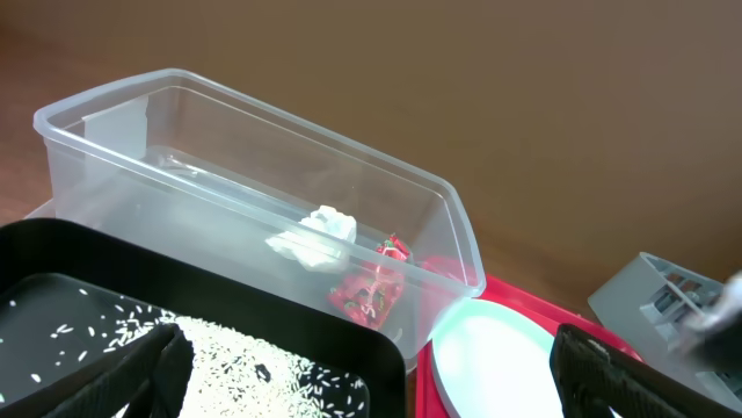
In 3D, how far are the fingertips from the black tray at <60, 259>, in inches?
10.4
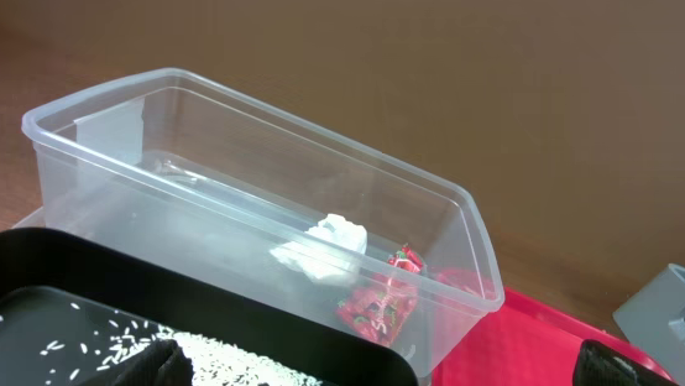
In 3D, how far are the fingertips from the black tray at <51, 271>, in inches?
10.4
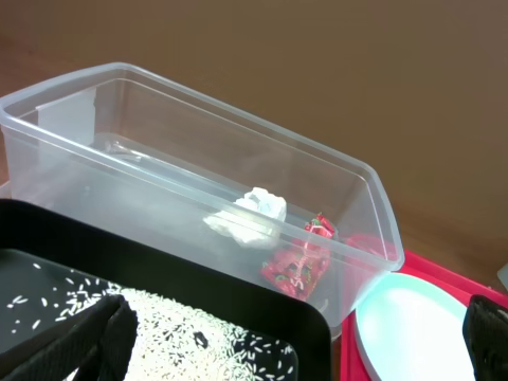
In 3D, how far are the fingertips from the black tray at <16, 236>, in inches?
10.4
